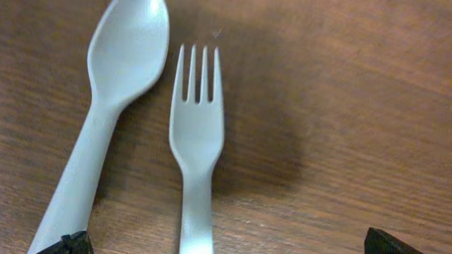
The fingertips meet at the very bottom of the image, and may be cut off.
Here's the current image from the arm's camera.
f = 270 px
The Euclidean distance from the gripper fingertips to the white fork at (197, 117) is 60 mm.
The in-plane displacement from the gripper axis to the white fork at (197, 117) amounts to 12 mm to the left and 32 mm up.
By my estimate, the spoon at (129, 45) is 123 mm from the camera.
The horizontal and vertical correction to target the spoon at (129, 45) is 43 mm to the left and 63 mm up.
